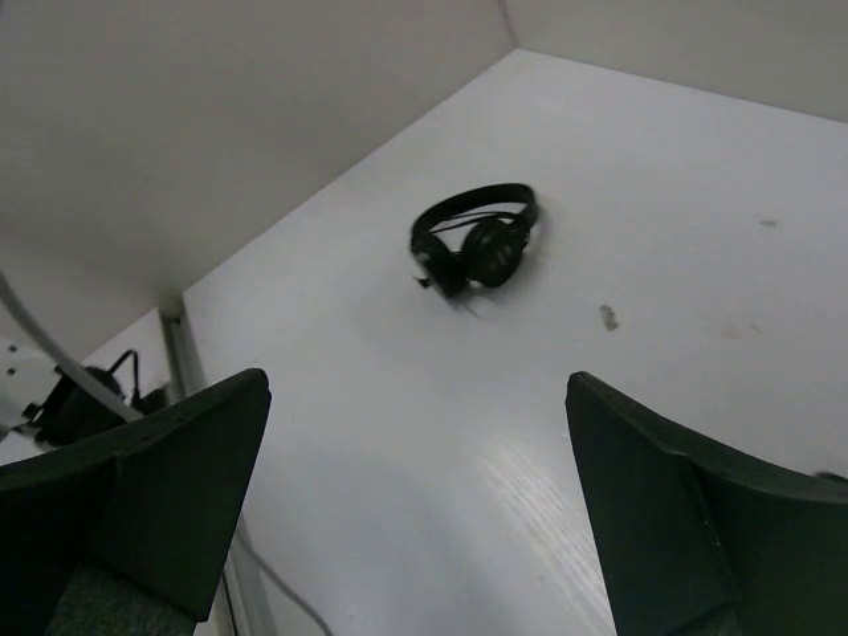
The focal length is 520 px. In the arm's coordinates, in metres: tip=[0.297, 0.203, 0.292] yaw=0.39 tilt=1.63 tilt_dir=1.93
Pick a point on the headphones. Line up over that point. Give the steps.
Headphones: pixel (486, 259)
Going straight down, the gripper lands at: (589, 616)
Gap right in the image ≈ -0.031 m
Gap up in the image ≈ 0.306 m
Image right, in the arm's axes = (cos(yaw), sin(yaw)) = (cos(0.39), sin(0.39)) = (0.925, 0.380)
Image up, in the arm's axes = (-sin(yaw), cos(yaw)) = (-0.380, 0.925)
Move = gap right × image right + gap up × image up = -0.031 × (0.925, 0.380) + 0.306 × (-0.380, 0.925) = (-0.145, 0.271) m
Goal = tip + move = (0.297, 0.203) + (-0.145, 0.271) = (0.152, 0.474) m
Distance to move = √((-0.145)² + 0.271²) = 0.307 m
Already lined up (within 0.02 m)? 0.307 ≥ 0.02, so no
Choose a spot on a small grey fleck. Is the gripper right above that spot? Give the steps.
Small grey fleck: pixel (607, 314)
Going straight down, the gripper lands at: (589, 616)
Gap right in the image ≈ 0.064 m
Gap up in the image ≈ 0.238 m
Image right, in the arm's axes = (cos(yaw), sin(yaw)) = (cos(0.39), sin(0.39)) = (0.925, 0.380)
Image up, in the arm's axes = (-sin(yaw), cos(yaw)) = (-0.380, 0.925)
Move = gap right × image right + gap up × image up = 0.064 × (0.925, 0.380) + 0.238 × (-0.380, 0.925) = (-0.031, 0.244) m
Goal = tip + move = (0.297, 0.203) + (-0.031, 0.244) = (0.266, 0.447) m
Distance to move = √((-0.031)² + 0.244²) = 0.246 m
Lined up (within 0.02 m)? 0.246 ≥ 0.02, so no
